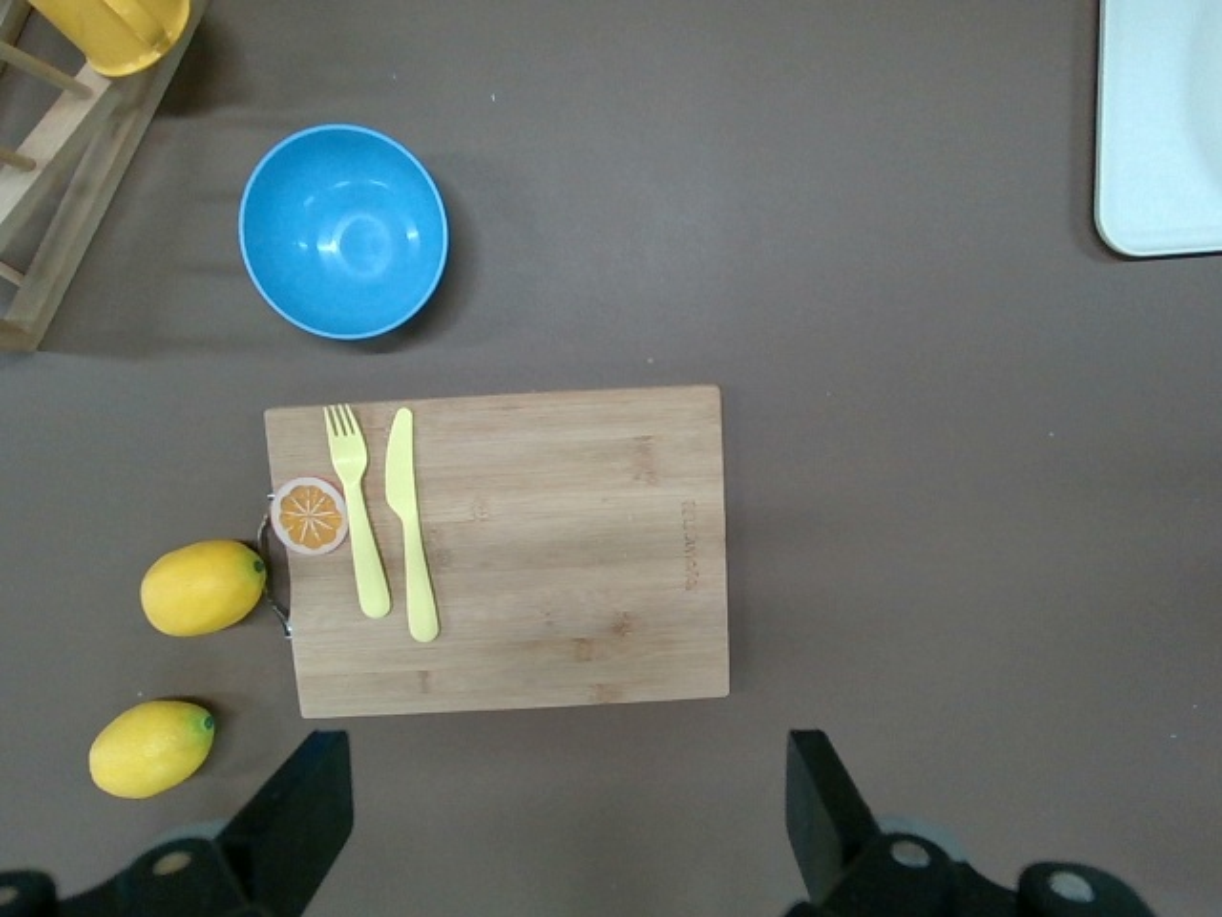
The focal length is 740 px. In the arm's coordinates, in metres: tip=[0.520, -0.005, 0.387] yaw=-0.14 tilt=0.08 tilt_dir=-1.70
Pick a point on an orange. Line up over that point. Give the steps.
Orange: pixel (308, 507)
Spot straight below the gripper: (602, 462)
Gap right in the image ≈ -0.215 m
Gap up in the image ≈ -0.028 m
Image right, in the arm's axes = (cos(yaw), sin(yaw)) = (cos(-0.14), sin(-0.14)) = (0.990, -0.140)
Image up, in the arm's axes = (-sin(yaw), cos(yaw)) = (0.140, 0.990)
Move = gap right × image right + gap up × image up = -0.215 × (0.990, -0.140) + (-0.028) × (0.140, 0.990) = (-0.217, 0.002) m
Target = tip + move = (0.520, -0.005) + (-0.217, 0.002) = (0.303, -0.003) m
Distance to move = √((-0.217)² + 0.002²) = 0.217 m
Already lined up (within 0.02 m)? 0.217 ≥ 0.02, so no
